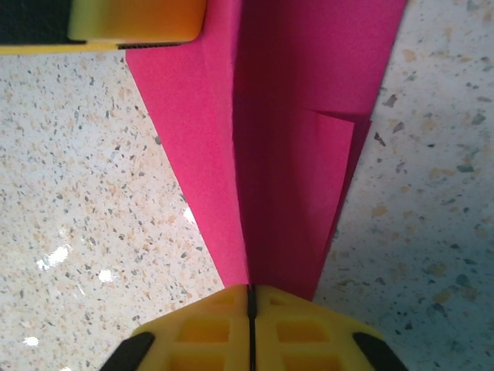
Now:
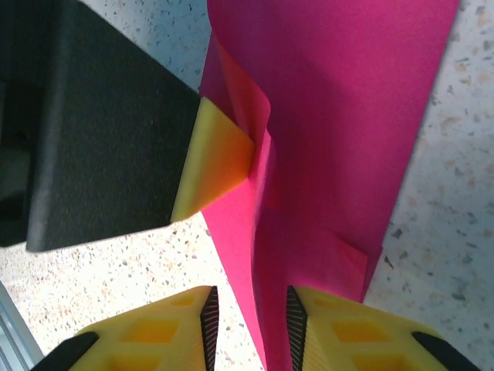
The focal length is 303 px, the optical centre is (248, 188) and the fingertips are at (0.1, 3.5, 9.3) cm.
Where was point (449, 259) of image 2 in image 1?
[455, 122]
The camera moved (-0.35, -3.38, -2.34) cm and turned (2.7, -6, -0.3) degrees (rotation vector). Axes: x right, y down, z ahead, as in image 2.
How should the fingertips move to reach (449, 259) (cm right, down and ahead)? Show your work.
Match in image 1: (455, 122)
Lens distortion: small
Corrected for the turn = (455, 122) rotated by (-2.7, 6, 0.3) degrees = (503, 133)
Disparity in y = 133 - 259 = -126 px
Pixels from centre = 133 - 188 = -55 px
Depth = (focal length * move down - pixels from centre * move ahead) / disparity = (303 * (-3.38) - (-55) * (-2.34)) / (-126) = (-1024.14 - 128.7) / (-126) = -1152.84 / (-126) = 9.1 cm
Right of the camera ≈ 6.2 cm
Down from the camera ≈ 2.2 cm
Offset = (right, down, depth) - fingertips = (6.2, 2.2, 9.1) - (0.1, 3.5, 9.3) = (6.1, -1.3, -0.2) cm
Between the fingers? no
